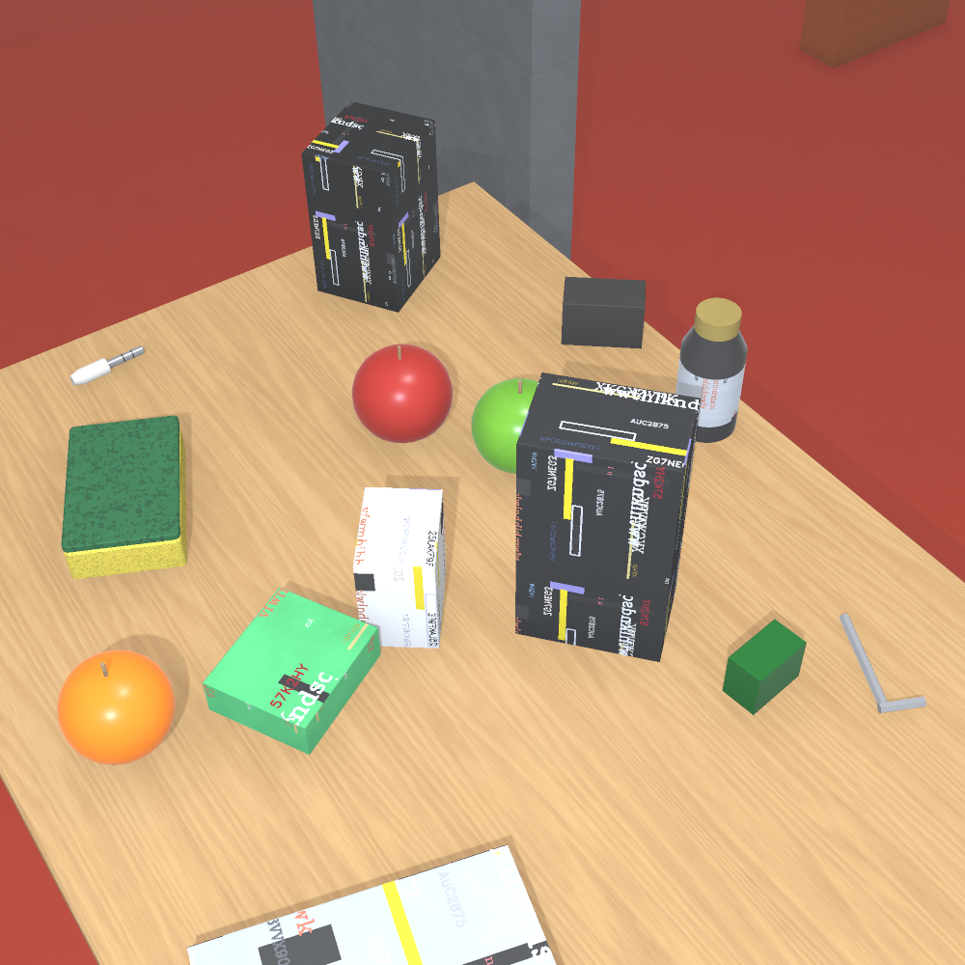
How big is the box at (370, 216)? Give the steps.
Physical span ≈ 14.9 cm
Endpoints: (366, 105), (375, 305)
Span in the image = √((375 − 366)² + (305 − 105)²) = 200 px
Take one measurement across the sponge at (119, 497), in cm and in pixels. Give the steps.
Physical span ≈ 7.7 cm
Endpoints: (64, 499), (185, 495)
Span in the image = √((185 − 64)² + (499 − 495)²) = 121 px
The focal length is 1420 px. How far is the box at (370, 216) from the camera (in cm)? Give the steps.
Depth = focal length × physical span / span in the image = 1420 × 14.9 / 200 = 105.8 cm
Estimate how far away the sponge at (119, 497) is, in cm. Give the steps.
Depth = focal length × physical span / span in the image = 1420 × 7.7 / 121 = 90.4 cm
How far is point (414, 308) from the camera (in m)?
1.102
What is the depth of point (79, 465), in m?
0.938
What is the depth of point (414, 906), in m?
0.728
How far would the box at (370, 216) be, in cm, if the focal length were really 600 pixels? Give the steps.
Depth = focal length × physical span / span in the image = 600 × 14.9 / 200 = 44.7 cm
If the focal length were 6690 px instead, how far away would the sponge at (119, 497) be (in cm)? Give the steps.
Depth = focal length × physical span / span in the image = 6690 × 7.7 / 121 = 425.7 cm
